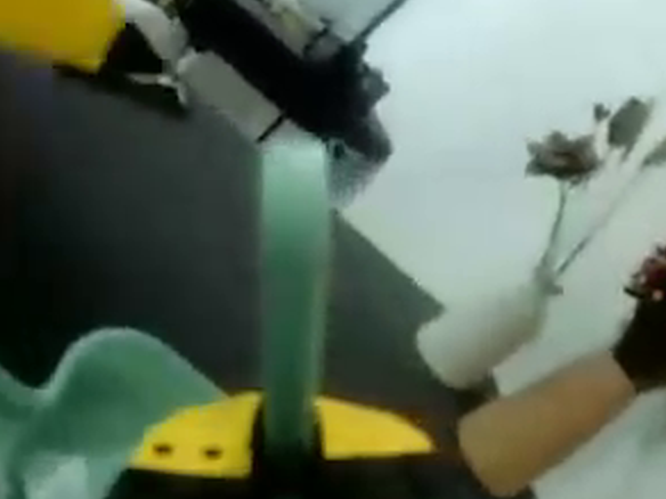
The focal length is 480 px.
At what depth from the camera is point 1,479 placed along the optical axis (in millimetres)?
88

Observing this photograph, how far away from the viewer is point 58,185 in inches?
8.05

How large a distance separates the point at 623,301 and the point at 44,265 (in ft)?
1.773

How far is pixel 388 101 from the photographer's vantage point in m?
1.402

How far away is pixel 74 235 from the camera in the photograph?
0.196 m

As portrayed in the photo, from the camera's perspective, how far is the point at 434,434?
345 mm

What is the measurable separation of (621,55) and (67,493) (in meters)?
0.910

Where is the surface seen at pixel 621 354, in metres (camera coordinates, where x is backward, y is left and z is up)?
(-0.318, -0.223, -0.089)

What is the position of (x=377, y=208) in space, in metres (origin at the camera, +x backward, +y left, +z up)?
(-1.061, -0.099, 0.090)

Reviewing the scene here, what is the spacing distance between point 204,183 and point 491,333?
272 mm

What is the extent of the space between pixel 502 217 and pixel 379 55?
50.22 inches

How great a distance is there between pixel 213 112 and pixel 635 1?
0.848 m

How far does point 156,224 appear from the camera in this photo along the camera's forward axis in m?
0.252

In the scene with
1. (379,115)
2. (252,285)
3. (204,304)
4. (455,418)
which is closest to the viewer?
(204,304)

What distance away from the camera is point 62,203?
0.202 metres

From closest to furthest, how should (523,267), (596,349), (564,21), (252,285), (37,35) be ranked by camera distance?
(37,35) < (252,285) < (596,349) < (523,267) < (564,21)

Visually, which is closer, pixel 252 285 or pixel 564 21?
pixel 252 285

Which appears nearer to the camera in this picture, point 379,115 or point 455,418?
point 455,418

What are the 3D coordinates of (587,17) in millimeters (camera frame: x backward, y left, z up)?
(-825, -554, 464)

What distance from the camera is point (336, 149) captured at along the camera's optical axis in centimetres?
119.3

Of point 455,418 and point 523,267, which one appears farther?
point 523,267

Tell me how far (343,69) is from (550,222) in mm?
631

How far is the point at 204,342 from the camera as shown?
225 mm
